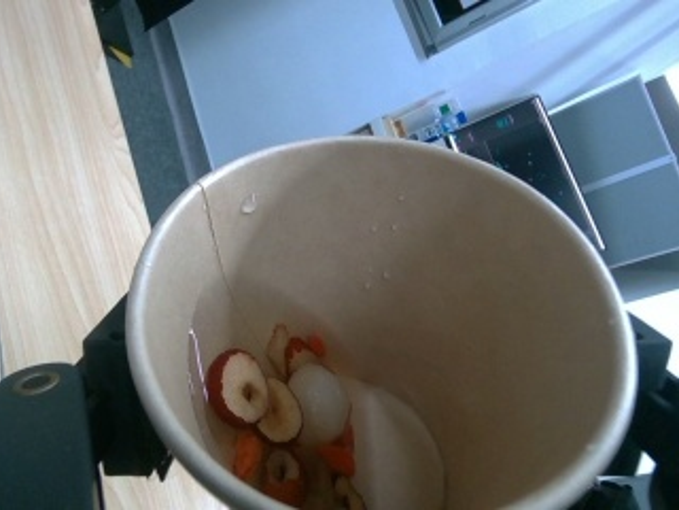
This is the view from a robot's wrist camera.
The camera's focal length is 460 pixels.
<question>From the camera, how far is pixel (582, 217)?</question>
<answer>159.4 cm</answer>
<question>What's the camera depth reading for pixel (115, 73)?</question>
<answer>148.2 cm</answer>
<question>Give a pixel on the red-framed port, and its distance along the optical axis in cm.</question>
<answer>I don't see a red-framed port.</answer>
